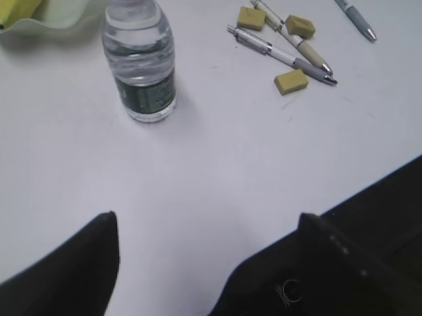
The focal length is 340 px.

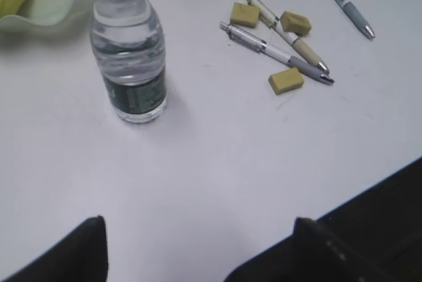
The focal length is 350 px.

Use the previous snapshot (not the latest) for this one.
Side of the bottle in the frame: left.
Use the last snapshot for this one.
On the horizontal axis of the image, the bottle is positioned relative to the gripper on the left.
